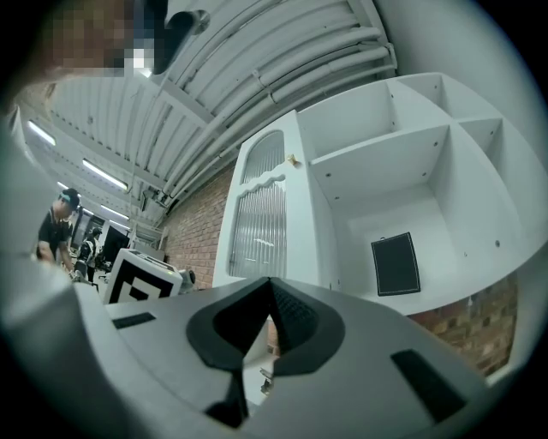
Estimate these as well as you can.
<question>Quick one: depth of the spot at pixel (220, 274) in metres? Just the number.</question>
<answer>0.32</answer>
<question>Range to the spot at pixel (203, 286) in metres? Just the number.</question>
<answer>0.87</answer>
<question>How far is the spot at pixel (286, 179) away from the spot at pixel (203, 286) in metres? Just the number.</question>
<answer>1.03</answer>
